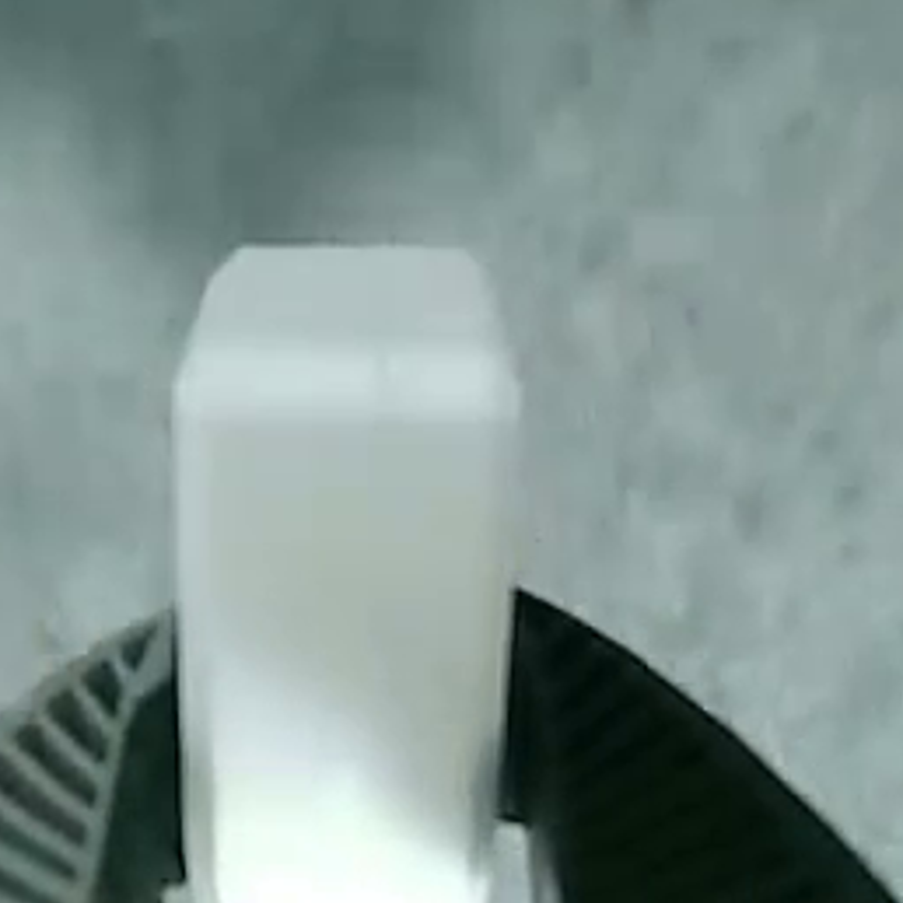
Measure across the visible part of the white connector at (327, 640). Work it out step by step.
Physical size ≈ 2.2 cm
Opposite edges: (176, 640), (509, 640)
Size in the image = 509 − 176 = 333 px
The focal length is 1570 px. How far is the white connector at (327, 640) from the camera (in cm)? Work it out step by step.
Distance = focal length × physical size ÷ size in the image = 1570 × 2.2 ÷ 333 = 10.4 cm
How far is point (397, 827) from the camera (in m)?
0.111
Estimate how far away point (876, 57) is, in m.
0.174
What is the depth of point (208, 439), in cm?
10.0
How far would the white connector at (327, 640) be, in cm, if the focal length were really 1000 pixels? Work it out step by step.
Distance = focal length × physical size ÷ size in the image = 1000 × 2.2 ÷ 333 = 6.6 cm
